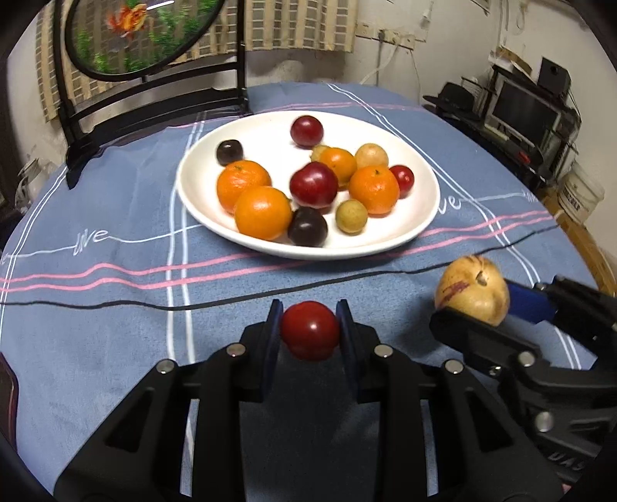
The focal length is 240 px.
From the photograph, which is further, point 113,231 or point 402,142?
point 402,142

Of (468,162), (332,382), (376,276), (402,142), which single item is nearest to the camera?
(332,382)

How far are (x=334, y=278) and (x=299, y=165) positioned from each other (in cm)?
14.4

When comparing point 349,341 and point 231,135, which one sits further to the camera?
point 231,135

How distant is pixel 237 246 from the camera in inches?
6.80

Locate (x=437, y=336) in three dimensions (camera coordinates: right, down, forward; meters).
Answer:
(0.058, 0.041, 0.090)

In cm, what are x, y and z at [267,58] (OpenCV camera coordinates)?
(-17.3, -79.1, 76.5)

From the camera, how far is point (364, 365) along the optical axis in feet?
0.241

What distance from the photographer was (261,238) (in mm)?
149

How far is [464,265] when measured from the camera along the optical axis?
0.093 m

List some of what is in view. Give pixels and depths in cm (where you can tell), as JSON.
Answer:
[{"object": "counter", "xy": [96, 347]}, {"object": "red tomato", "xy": [309, 329], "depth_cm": 10.0}]

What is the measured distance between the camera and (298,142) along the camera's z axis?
0.868ft

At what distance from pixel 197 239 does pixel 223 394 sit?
14.5cm

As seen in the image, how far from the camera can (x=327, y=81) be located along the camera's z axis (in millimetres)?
908

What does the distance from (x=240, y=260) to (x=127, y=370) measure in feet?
0.382

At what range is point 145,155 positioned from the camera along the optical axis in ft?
0.873

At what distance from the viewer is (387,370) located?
0.068 m

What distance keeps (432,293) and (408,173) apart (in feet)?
0.375
